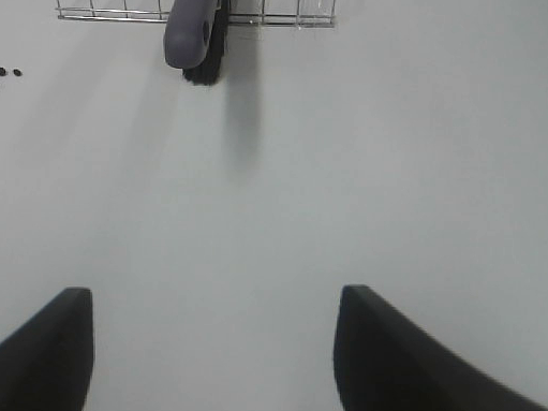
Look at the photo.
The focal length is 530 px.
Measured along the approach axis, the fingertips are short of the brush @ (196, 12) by 27.4 cm.
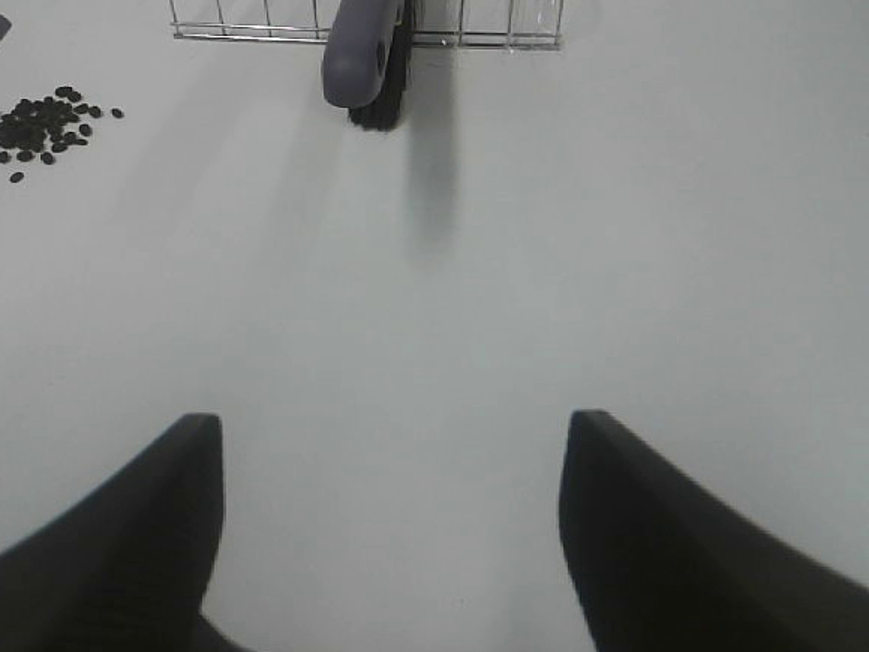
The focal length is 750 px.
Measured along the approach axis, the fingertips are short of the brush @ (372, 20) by 28.1 cm.
